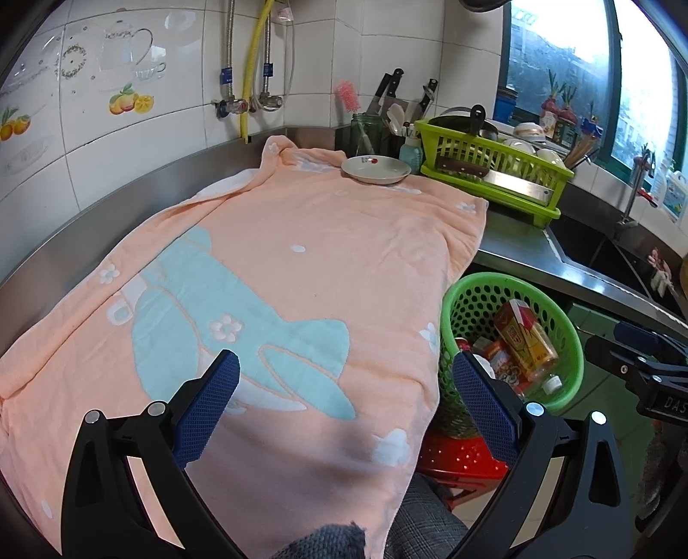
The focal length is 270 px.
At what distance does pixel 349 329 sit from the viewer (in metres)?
0.281

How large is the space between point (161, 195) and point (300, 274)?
1.126 feet

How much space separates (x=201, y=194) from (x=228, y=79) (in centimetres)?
27.6

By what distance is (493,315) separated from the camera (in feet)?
1.526

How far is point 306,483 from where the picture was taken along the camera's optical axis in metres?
0.157

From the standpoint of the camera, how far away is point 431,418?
24.2cm

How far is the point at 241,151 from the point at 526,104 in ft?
3.145

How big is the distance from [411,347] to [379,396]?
67 millimetres

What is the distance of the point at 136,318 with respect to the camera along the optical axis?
0.263 meters

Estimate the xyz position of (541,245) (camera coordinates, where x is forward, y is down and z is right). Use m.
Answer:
(0.483, -0.079, 0.451)

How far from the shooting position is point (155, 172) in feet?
1.248

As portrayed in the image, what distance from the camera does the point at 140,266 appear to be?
0.335m

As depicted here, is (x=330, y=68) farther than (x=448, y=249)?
Yes

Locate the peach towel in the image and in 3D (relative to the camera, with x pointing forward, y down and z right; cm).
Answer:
[300,257], at (37.5, -3.1, -6.1)

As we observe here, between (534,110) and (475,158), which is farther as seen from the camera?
(534,110)

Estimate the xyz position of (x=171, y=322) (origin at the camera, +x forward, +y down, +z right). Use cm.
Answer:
(26.6, 5.2, -20.5)

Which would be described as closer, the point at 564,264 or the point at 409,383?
the point at 409,383

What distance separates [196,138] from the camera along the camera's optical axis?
45.9 centimetres
